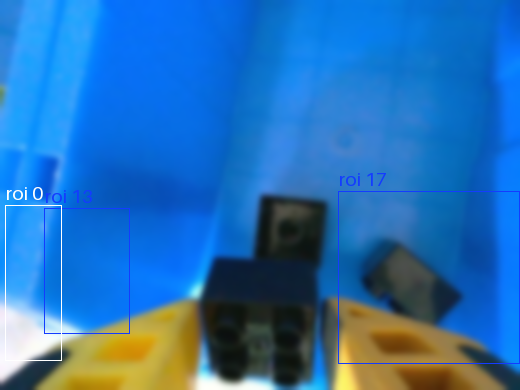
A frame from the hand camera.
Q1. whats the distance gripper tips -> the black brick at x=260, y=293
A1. Looks like 0.012 m.

